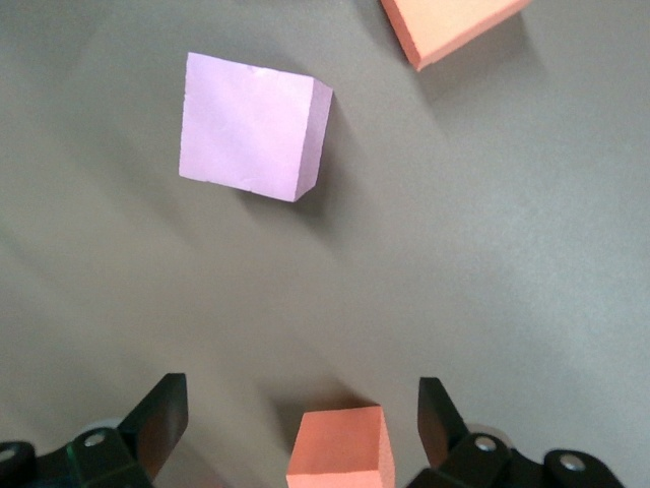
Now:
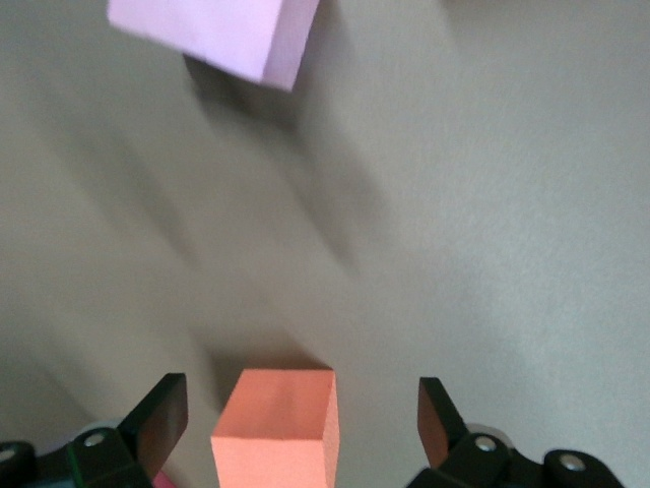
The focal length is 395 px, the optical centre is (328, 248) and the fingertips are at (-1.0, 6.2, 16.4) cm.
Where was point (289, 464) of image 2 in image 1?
out of view
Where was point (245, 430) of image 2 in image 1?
[312, 467]
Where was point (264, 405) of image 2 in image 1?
[325, 443]
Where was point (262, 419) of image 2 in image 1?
[325, 455]
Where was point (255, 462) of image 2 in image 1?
out of view
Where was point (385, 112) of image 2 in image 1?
[393, 191]
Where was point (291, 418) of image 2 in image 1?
[350, 452]
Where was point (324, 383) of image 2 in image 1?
[374, 418]
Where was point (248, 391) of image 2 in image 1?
[310, 432]
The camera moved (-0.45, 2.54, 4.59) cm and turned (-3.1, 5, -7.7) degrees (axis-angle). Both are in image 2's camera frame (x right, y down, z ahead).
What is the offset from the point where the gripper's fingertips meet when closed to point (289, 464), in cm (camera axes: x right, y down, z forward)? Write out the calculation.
Same point in image 1: out of view, so can't triangulate
Depth ≈ 20.7 cm
Right of the camera = (x − centre x) × depth / focal length = (289 − 328) × 20.7 / 395 = -2.0 cm
Down from the camera = (y − centre y) × depth / focal length = (464 − 248) × 20.7 / 395 = 11.3 cm
Offset = (right, down, depth) − fingertips = (-2.0, 11.3, 20.7) − (-1.0, 6.2, 16.4) = (-1.0, 5.1, 4.3) cm
Between the fingers? no
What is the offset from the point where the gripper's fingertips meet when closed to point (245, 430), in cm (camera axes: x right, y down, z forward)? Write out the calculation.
Same point in image 1: (312, 467)
Lens distortion: small
Without the rotation = (312, 467) rotated by (3.1, -5, 7.7) degrees = (251, 436)
Shift in x = 251 − 245 = 6 px, too small to triangulate
Depth ≈ 21.0 cm
Right of the camera = (x − centre x) × depth / focal length = (245 − 328) × 21.0 / 395 = -4.4 cm
Down from the camera = (y − centre y) × depth / focal length = (430 − 248) × 21.0 / 395 = 9.7 cm
Offset = (right, down, depth) − fingertips = (-4.4, 9.7, 21.0) − (-1.0, 6.2, 16.4) = (-3.4, 3.5, 4.6) cm
Between the fingers? no
